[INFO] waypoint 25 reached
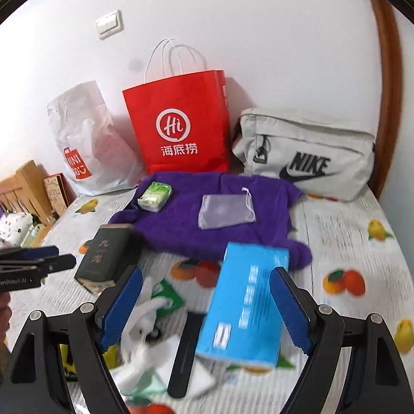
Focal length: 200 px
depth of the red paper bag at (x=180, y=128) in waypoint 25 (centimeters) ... 42.3
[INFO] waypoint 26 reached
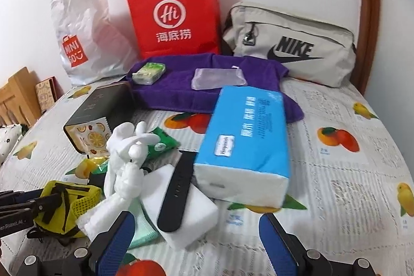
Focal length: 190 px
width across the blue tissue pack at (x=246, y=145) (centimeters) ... 8.6
